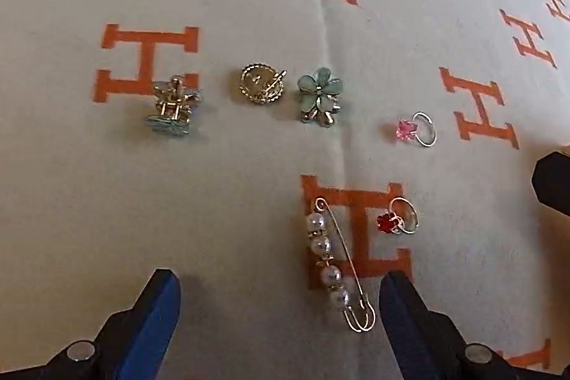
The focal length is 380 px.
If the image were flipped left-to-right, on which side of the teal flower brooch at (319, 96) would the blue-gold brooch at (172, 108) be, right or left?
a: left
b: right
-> b
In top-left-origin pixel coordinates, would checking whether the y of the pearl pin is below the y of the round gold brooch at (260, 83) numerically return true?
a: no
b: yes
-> a
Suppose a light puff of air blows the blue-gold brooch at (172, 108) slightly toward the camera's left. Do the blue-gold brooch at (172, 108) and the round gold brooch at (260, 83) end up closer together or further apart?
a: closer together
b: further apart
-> b
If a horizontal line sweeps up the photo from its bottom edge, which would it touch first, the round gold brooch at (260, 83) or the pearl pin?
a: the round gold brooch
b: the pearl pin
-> b
